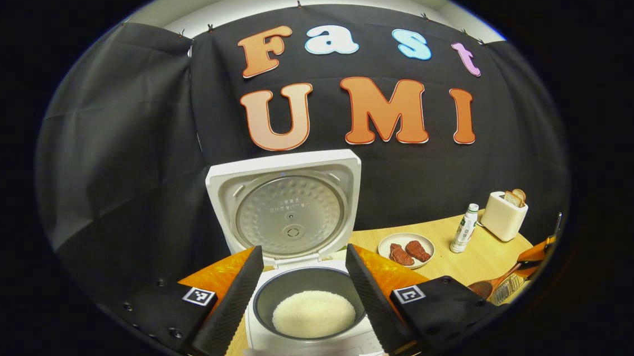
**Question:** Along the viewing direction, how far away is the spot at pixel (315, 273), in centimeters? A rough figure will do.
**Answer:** 32 cm

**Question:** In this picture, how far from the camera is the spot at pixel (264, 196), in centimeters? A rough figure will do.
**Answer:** 26 cm

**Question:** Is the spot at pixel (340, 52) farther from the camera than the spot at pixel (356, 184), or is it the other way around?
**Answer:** the spot at pixel (340, 52)

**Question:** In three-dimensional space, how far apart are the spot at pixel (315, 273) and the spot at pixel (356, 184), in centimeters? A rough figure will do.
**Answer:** 22 cm

